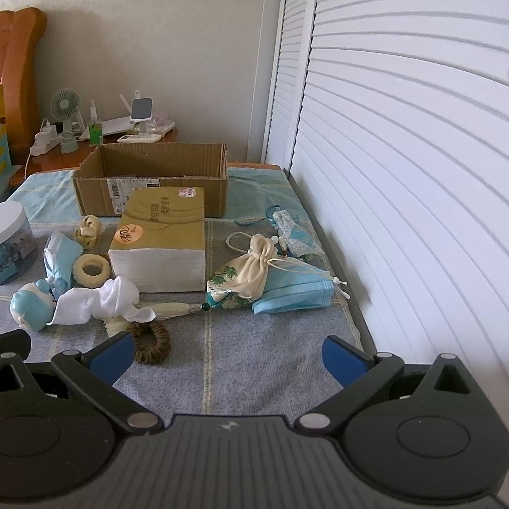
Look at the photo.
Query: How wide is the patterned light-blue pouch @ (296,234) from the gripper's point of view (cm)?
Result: 3.9
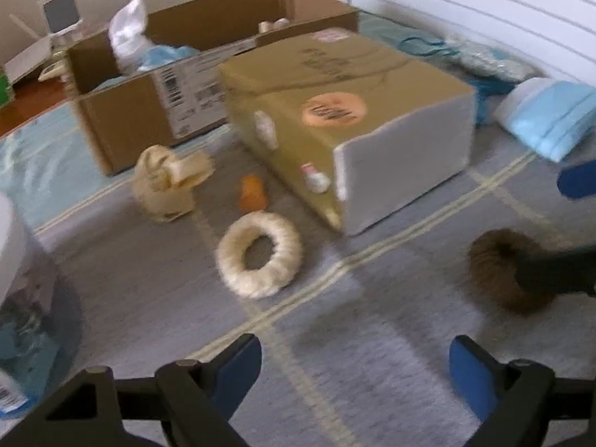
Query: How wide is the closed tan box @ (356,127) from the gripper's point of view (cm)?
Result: 11.4
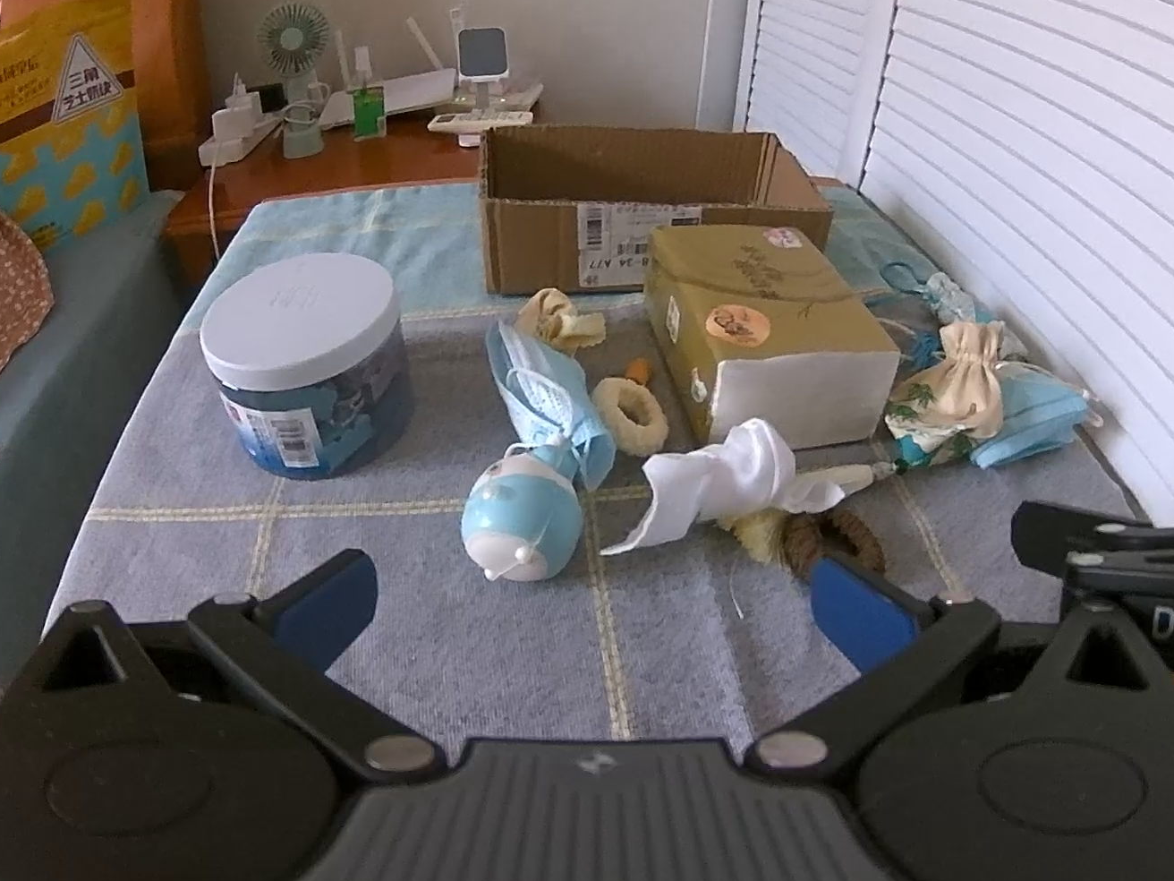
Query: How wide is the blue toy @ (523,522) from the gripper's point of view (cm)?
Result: 4.6
